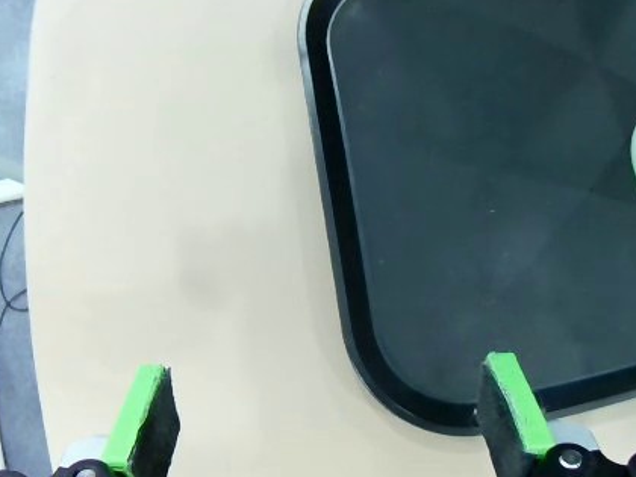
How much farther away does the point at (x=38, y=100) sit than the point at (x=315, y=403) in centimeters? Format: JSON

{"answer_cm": 4.8}

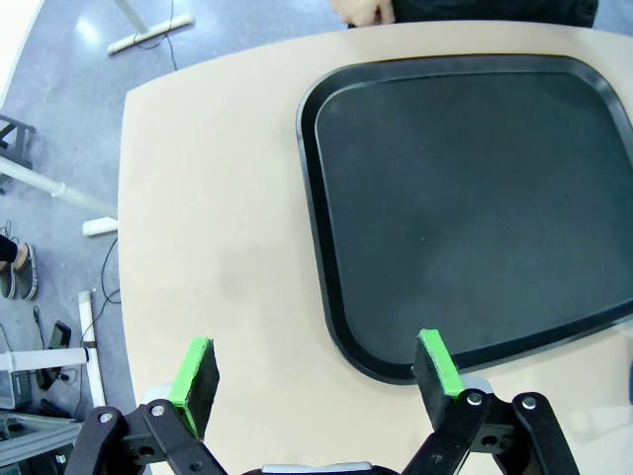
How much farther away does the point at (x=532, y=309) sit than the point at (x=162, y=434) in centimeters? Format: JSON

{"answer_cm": 16.7}

